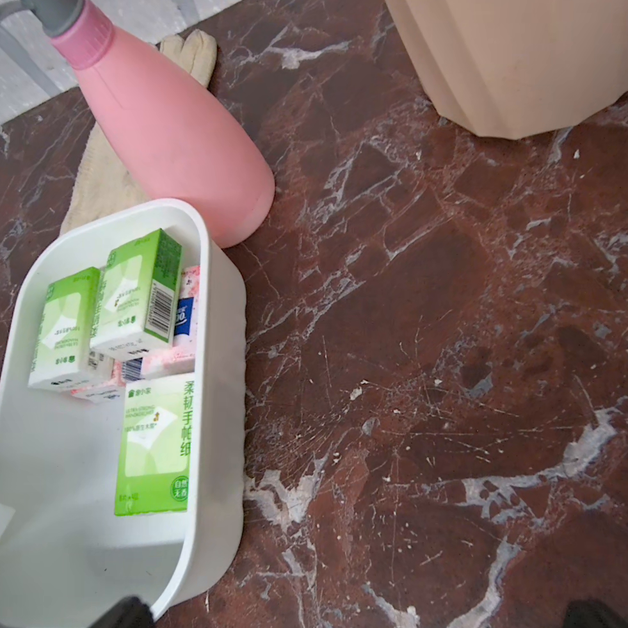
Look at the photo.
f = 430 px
If a vertical line through the gripper splits the frame and I delete the piece lacking the barcode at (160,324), is it the left or right piece that gets deleted?
Answer: Right
Turning the photo upside down by spinning it 180 degrees, on which side would the barcode appear, right or left?
Answer: Right
